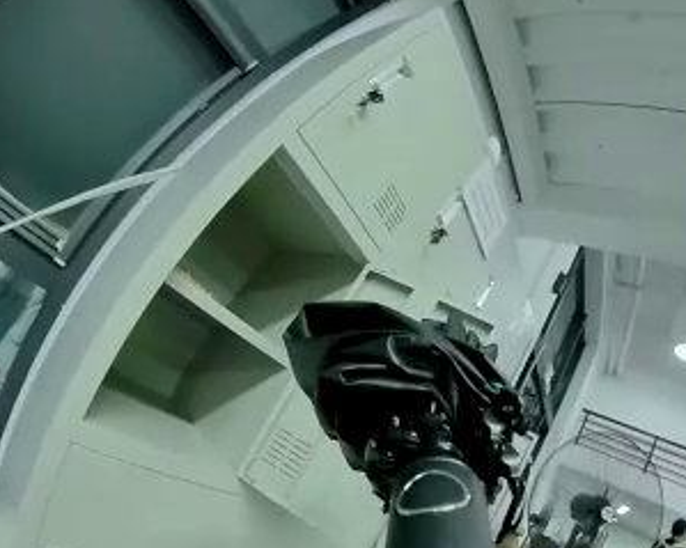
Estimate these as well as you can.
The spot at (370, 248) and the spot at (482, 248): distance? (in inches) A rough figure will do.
roughly 15 inches

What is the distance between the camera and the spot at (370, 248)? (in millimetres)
roughly 626 millimetres

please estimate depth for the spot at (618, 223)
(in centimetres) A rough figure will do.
roughly 144 centimetres

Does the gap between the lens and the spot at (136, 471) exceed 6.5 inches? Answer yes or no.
yes

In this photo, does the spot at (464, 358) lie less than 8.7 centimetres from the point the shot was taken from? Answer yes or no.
no

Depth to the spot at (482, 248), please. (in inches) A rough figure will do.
roughly 34 inches

